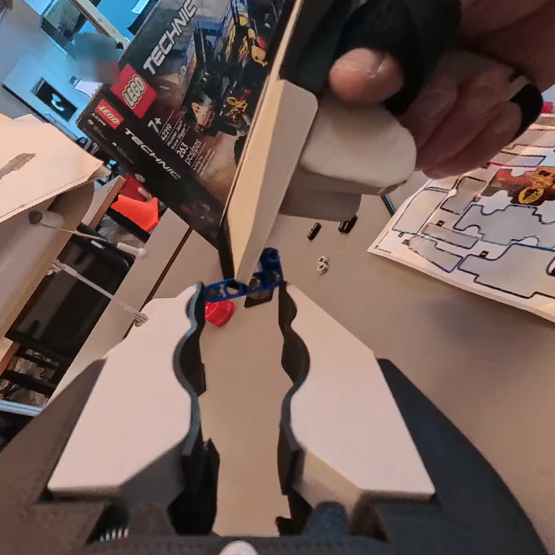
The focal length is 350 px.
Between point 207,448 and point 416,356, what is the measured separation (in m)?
0.16

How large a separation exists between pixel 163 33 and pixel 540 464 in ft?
1.27

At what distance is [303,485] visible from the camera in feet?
0.22

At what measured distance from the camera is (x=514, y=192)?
215mm

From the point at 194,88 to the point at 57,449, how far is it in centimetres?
34.1

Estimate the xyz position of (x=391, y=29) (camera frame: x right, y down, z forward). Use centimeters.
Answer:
(3.3, -7.3, 12.0)

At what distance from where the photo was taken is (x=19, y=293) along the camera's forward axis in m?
0.27

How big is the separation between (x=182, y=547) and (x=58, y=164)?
12.93 inches

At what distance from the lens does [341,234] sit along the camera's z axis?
30.0 cm

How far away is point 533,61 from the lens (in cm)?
16.5

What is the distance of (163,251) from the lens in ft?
1.85

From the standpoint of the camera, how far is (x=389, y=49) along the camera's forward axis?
0.398 ft

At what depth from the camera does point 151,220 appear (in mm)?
3359

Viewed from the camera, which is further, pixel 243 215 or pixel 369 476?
pixel 243 215

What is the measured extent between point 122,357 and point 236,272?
0.171 ft

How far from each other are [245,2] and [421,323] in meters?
0.36

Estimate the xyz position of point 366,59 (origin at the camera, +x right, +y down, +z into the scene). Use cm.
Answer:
(2.6, -6.6, 12.2)

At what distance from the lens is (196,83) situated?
33.6 centimetres

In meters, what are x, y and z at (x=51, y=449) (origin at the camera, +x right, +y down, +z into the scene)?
(-0.045, 0.034, 0.061)
